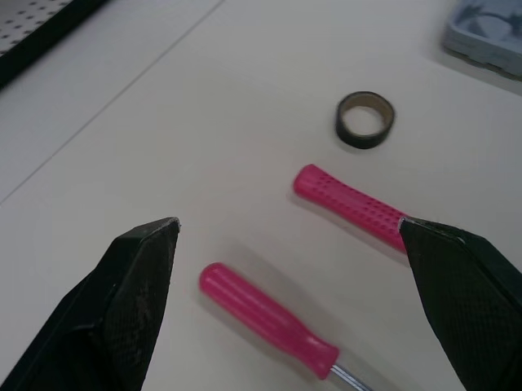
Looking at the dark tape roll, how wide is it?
1.5 in.
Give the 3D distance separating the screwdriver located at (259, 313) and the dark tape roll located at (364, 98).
6.5 in.
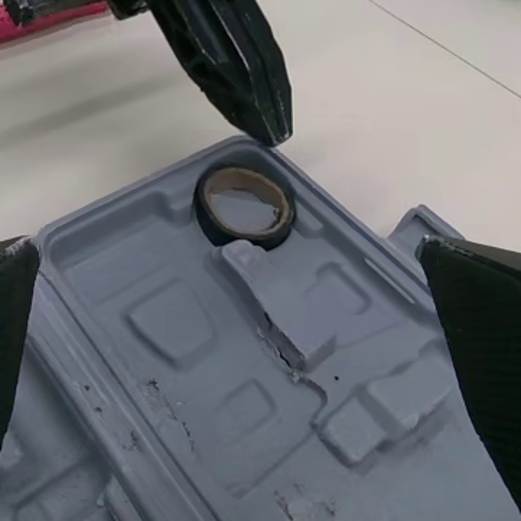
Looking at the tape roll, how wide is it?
1.7 in.
